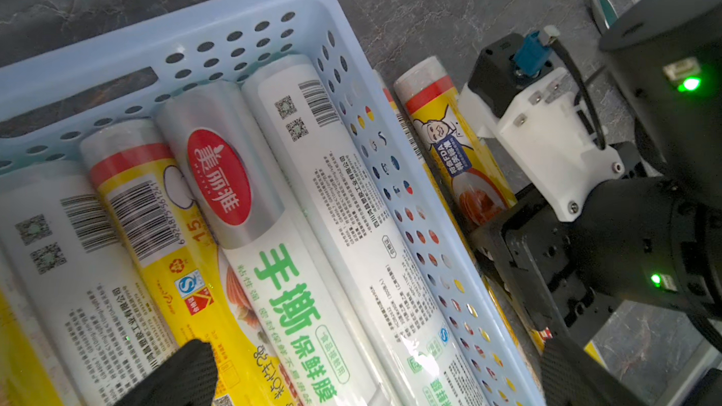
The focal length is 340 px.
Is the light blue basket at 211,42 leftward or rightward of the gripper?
left
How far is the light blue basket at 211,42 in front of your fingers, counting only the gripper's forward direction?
0.109 meters
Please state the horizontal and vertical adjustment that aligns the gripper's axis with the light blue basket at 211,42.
left 0.077 meters, then up 0.065 meters
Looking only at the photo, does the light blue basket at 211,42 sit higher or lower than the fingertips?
higher
